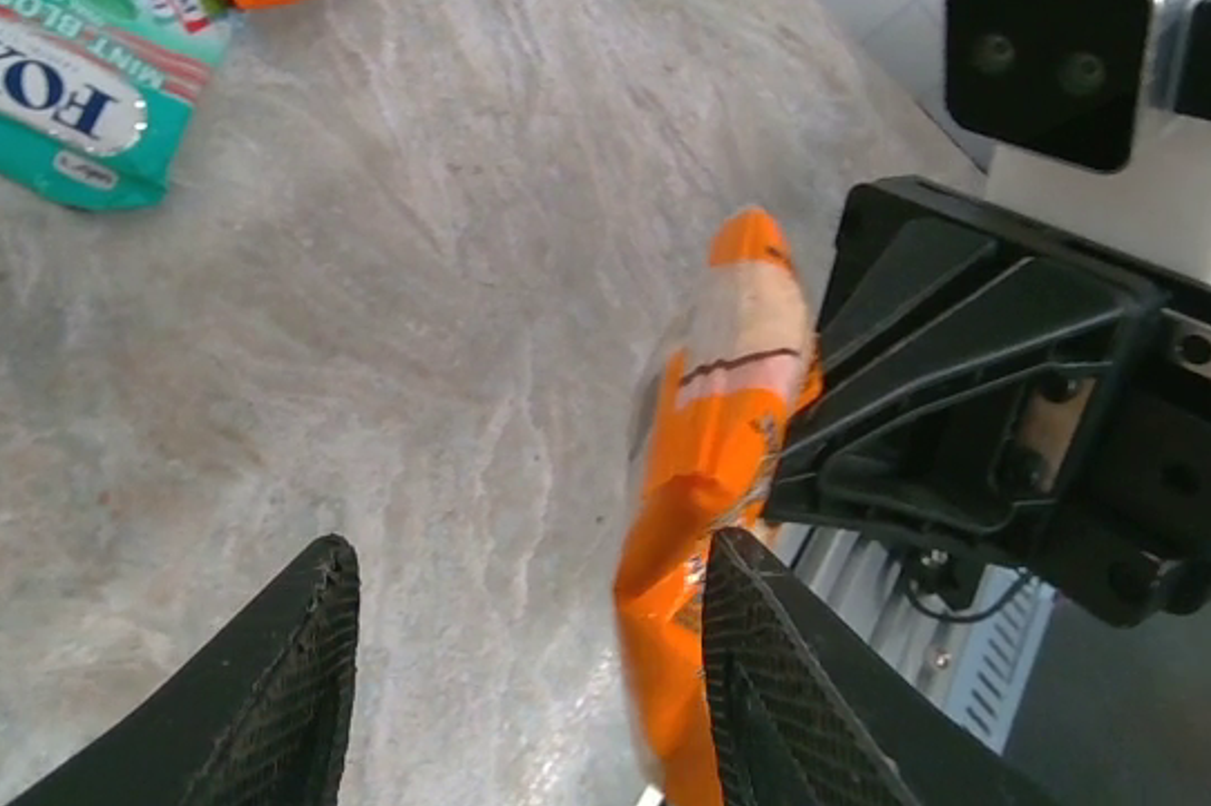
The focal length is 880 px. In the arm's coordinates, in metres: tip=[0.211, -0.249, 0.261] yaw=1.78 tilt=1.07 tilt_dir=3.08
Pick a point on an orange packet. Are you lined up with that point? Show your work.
Orange packet: at (738, 373)
Spot straight below the gripper: (198, 717)
Offset right in the picture: about 0.027 m
Offset up in the picture: about 0.026 m
Picture right, in the arm's axes = (cos(yaw), sin(yaw)) = (cos(1.78), sin(1.78)) = (-0.208, 0.978)
Picture up, in the arm's axes = (-sin(yaw), cos(yaw)) = (-0.978, -0.208)
Move = offset right * picture right + offset up * picture up = 0.027 * (-0.208, 0.978) + 0.026 * (-0.978, -0.208) = (-0.031, 0.021) m
Target = tip + move = (0.211, -0.249) + (-0.031, 0.021) = (0.180, -0.228) m
Distance to move = sqrt((-0.031)^2 + 0.021^2) = 0.037 m
Lined up (within 0.02 m)? 0.037 >= 0.02, so no
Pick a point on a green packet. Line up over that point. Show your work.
Green packet: at (43, 36)
Spot straight below the gripper: (198, 717)
Offset right in the picture: about -0.105 m
Offset up in the picture: about 0.235 m
Picture right, in the arm's axes = (cos(yaw), sin(yaw)) = (cos(1.78), sin(1.78)) = (-0.208, 0.978)
Picture up, in the arm's axes = (-sin(yaw), cos(yaw)) = (-0.978, -0.208)
Move = offset right * picture right + offset up * picture up = -0.105 * (-0.208, 0.978) + 0.235 * (-0.978, -0.208) = (-0.208, -0.152) m
Target = tip + move = (0.211, -0.249) + (-0.208, -0.152) = (0.003, -0.401) m
Distance to move = sqrt((-0.208)^2 + (-0.152)^2) = 0.258 m
Lined up already (within 0.02 m)? 0.258 >= 0.02, so no
